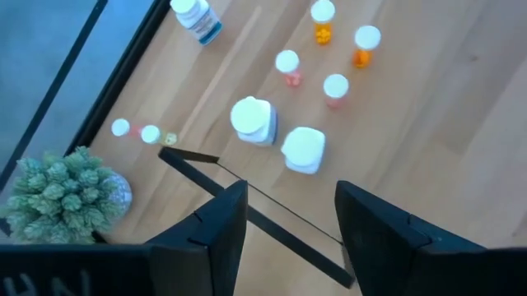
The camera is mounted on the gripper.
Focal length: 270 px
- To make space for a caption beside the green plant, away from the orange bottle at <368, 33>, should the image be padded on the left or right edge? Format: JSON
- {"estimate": "left"}
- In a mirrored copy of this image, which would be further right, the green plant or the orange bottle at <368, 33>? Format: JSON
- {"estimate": "the green plant"}
